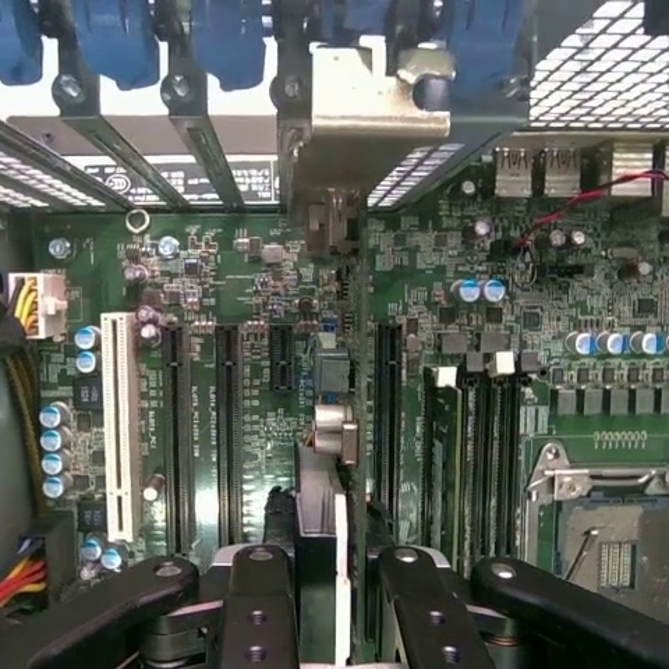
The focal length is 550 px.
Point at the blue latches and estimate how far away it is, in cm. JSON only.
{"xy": [113, 41], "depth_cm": 8.8}
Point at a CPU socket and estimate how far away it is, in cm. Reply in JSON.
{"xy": [615, 544], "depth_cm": 22.0}
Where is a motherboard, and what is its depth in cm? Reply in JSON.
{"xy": [197, 265], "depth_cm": 21.1}
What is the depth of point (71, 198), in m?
0.183
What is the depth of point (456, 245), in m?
0.212
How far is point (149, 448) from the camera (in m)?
0.215
